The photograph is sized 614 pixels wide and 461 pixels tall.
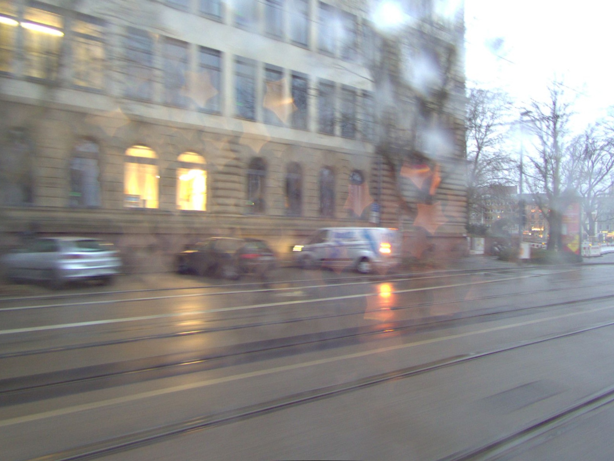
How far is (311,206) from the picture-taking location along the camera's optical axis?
71.3 ft

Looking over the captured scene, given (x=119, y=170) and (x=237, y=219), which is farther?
(x=237, y=219)

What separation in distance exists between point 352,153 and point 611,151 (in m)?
15.3

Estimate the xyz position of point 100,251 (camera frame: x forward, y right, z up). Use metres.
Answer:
(11.44, -6.12, -0.61)

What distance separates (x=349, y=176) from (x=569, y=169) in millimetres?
14186

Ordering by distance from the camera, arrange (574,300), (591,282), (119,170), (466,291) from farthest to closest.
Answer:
(119,170)
(591,282)
(466,291)
(574,300)

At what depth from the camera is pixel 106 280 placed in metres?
11.9

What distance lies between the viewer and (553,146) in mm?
23543

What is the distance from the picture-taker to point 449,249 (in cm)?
2680

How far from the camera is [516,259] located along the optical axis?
21.7 m

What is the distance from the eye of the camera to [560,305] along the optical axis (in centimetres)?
809

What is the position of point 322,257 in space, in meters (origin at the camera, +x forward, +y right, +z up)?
(16.88, 0.72, -1.17)

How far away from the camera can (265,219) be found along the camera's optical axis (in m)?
20.2

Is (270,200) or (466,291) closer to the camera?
(466,291)

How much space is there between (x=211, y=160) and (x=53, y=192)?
21.8 feet

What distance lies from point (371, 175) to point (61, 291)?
17.8 metres

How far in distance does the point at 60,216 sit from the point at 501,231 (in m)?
35.3

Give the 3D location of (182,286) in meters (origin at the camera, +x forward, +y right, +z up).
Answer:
(11.07, -3.59, -1.57)

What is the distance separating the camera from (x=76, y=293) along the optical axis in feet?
35.0

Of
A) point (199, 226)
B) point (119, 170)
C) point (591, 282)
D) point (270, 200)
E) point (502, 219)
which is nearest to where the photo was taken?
point (591, 282)

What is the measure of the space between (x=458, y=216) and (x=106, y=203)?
74.4 feet

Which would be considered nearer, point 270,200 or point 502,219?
point 270,200

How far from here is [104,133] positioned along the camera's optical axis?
16.6 metres
